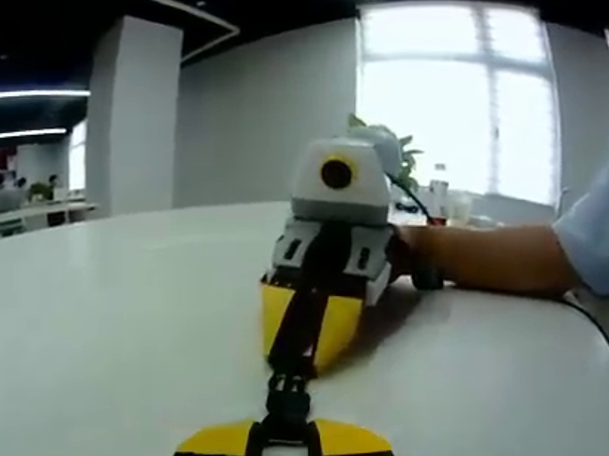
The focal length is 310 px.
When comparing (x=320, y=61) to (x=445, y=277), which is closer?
(x=445, y=277)

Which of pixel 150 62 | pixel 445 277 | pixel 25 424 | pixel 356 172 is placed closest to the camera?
pixel 25 424

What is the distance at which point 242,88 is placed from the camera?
9.479 ft

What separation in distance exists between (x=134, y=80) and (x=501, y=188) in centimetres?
287.4

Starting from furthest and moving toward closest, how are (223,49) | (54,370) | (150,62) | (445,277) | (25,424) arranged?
(223,49) → (150,62) → (445,277) → (54,370) → (25,424)

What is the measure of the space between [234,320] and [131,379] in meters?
0.09

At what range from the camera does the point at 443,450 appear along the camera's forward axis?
0.296ft

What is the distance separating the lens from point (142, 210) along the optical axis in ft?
7.58

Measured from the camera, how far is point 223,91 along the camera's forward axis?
9.960ft

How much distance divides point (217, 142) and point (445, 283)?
3.15 meters

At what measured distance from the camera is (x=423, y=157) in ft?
6.79

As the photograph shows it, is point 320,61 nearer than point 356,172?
No

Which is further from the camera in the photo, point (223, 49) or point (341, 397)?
point (223, 49)

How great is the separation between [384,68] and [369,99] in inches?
11.44

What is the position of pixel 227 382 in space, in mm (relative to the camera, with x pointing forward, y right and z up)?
(133, -36, -73)

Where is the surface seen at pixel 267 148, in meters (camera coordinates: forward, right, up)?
(2.768, -0.323, 0.724)

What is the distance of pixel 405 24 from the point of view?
6.545ft

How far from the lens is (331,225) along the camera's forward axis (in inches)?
9.32

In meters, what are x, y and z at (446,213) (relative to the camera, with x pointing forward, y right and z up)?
(0.803, 0.392, 0.048)

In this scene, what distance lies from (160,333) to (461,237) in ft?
0.95

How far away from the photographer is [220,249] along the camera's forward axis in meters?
0.41

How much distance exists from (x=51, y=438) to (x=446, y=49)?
8.382ft

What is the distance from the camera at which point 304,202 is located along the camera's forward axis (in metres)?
0.23
